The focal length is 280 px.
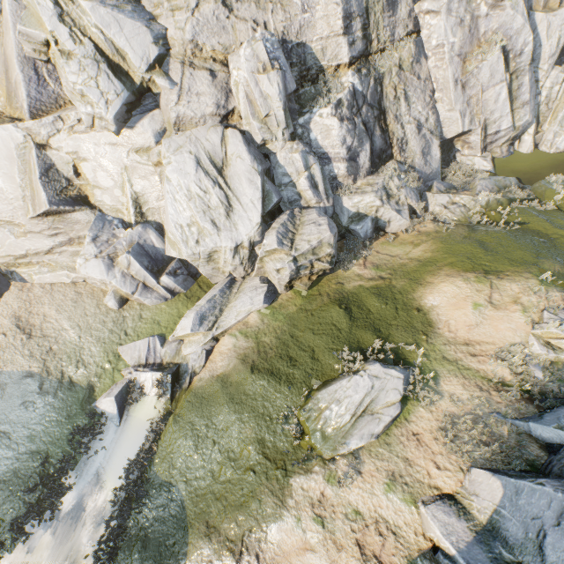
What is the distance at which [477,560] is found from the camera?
6.13m

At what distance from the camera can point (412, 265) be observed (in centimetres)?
1230

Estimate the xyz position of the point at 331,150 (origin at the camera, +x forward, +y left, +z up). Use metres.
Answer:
(13.55, -2.39, 6.33)

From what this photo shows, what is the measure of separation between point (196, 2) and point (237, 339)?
46.9 feet

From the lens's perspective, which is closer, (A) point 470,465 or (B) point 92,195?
(A) point 470,465

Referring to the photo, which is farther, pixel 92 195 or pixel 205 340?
pixel 92 195

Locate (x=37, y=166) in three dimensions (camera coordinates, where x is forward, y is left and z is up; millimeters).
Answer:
(12844, 11138, 5278)

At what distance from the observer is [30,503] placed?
32.8ft

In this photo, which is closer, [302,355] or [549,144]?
[302,355]

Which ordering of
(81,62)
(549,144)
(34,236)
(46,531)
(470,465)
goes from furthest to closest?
(549,144), (34,236), (81,62), (46,531), (470,465)

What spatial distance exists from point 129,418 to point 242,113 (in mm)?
13776

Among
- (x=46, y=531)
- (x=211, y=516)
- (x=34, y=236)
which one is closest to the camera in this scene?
(x=211, y=516)

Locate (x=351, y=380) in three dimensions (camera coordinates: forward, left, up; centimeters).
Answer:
(950, -233, -331)

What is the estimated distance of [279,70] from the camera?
11586 millimetres

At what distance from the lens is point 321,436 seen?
29.3ft

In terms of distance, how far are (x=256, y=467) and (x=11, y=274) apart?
1481cm

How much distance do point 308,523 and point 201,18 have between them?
743 inches

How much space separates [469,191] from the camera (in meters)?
14.3

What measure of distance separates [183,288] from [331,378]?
8.26 meters

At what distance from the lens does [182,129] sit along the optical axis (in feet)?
42.3

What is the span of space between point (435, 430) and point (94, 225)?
1591 cm

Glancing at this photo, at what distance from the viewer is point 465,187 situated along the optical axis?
596 inches

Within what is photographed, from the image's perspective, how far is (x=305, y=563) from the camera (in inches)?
296
